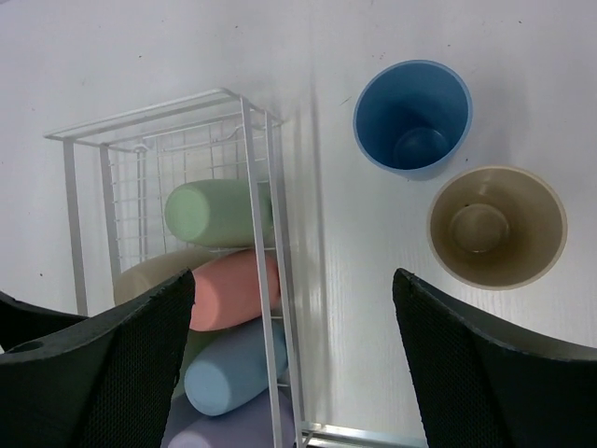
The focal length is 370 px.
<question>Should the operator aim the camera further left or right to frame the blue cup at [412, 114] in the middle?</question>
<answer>Right</answer>
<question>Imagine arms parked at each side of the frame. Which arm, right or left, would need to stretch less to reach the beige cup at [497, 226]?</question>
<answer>Right</answer>
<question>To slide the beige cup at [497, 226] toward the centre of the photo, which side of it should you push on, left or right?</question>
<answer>Right</answer>
